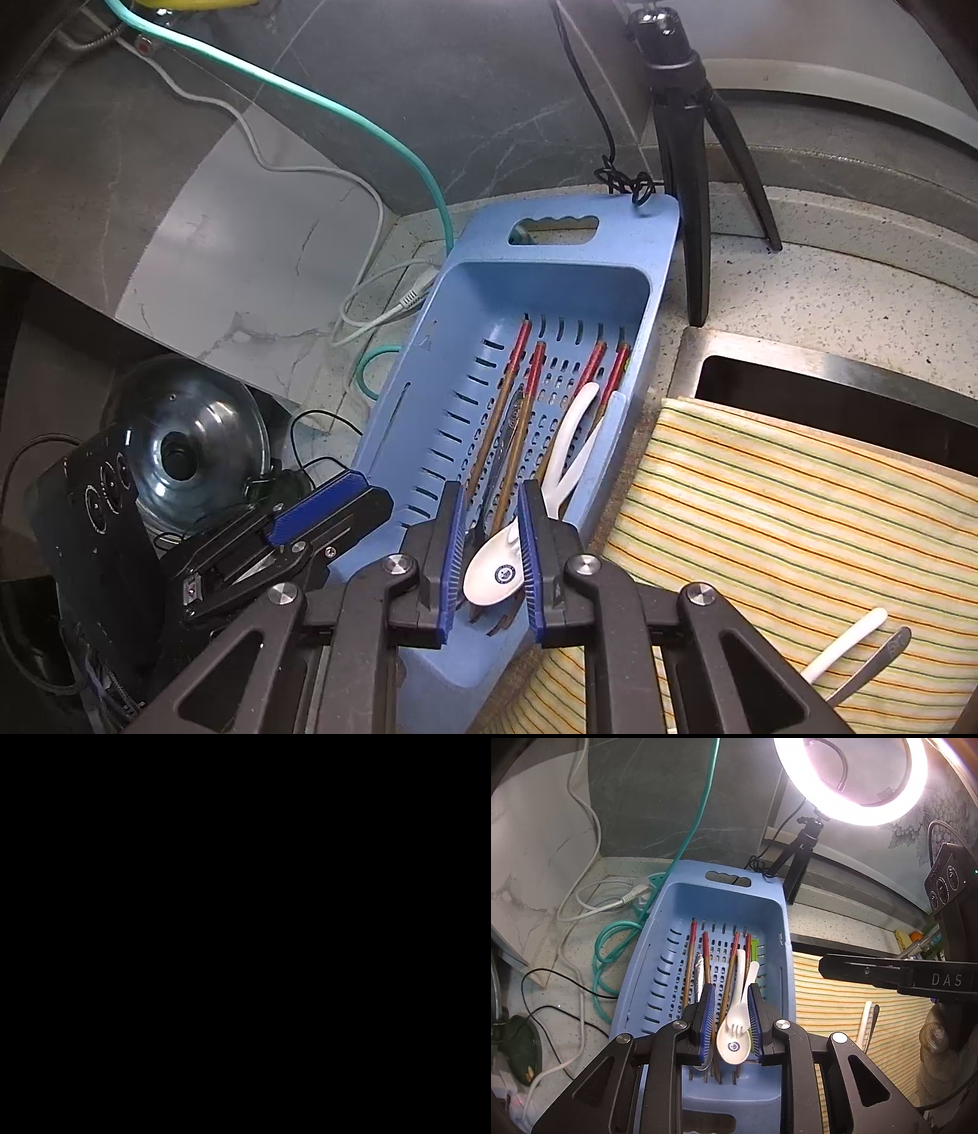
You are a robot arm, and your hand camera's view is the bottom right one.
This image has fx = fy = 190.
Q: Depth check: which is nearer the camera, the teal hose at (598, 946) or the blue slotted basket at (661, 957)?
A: the teal hose
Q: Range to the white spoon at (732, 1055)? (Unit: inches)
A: roughly 7.3 inches
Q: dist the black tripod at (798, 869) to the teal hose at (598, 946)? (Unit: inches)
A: roughly 12.3 inches
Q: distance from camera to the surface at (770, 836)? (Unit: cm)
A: roughly 34.5 centimetres
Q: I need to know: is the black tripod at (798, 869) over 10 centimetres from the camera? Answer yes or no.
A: yes
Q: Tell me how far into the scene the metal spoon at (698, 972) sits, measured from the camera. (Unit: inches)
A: roughly 10.2 inches
